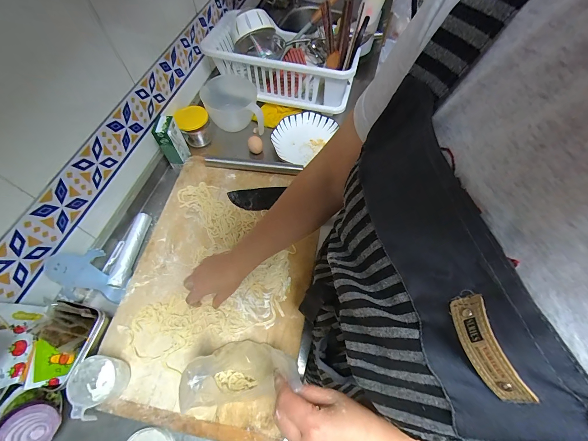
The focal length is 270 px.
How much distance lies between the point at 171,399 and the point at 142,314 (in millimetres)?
160

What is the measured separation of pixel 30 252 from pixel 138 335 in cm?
23.0

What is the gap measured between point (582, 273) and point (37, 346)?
0.681 metres

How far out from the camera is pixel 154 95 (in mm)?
651

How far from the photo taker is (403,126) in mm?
210

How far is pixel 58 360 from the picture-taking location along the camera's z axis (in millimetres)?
466

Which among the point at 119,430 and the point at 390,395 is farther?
the point at 119,430

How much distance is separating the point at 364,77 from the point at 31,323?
1.129m

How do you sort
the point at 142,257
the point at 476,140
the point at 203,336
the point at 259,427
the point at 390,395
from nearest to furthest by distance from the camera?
1. the point at 476,140
2. the point at 390,395
3. the point at 259,427
4. the point at 203,336
5. the point at 142,257

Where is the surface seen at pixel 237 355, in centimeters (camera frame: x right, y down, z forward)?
(-9.0, 21.7, 43.7)

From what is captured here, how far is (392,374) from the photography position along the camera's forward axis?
206 mm

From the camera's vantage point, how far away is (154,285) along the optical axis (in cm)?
56.0

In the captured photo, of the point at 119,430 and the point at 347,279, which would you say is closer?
the point at 347,279

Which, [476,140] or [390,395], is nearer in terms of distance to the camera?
[476,140]

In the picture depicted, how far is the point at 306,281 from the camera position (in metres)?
0.580

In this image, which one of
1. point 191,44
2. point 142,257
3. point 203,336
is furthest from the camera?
point 191,44

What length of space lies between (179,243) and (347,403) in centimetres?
46.5

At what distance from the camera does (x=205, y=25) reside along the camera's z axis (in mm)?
777

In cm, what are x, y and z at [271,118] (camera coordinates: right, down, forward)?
(-7.0, -31.2, 82.9)

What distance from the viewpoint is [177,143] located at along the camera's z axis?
2.217 ft

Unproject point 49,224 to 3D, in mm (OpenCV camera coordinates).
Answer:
(-431, 7, 479)

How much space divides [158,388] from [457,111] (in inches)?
22.95

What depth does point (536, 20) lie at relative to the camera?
0.143 meters
